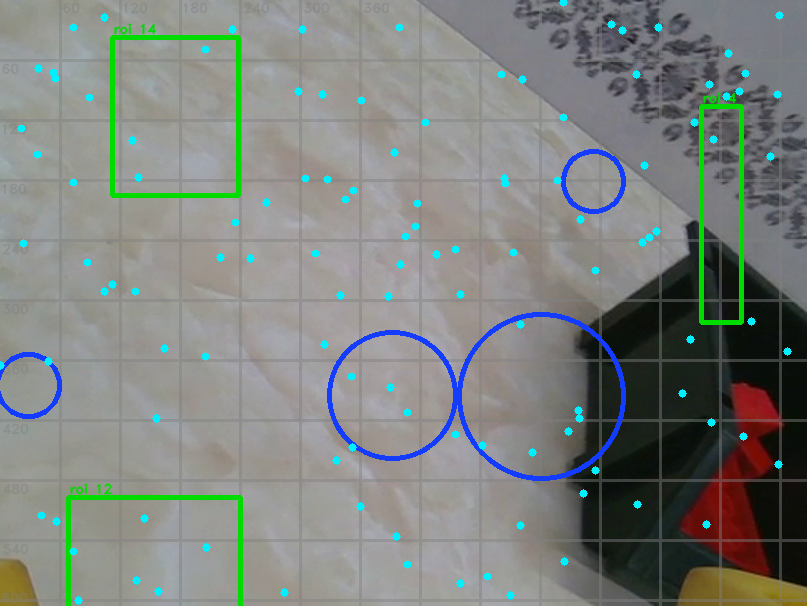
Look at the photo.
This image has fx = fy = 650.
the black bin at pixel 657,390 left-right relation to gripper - right
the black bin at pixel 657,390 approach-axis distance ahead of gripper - 17.7 cm
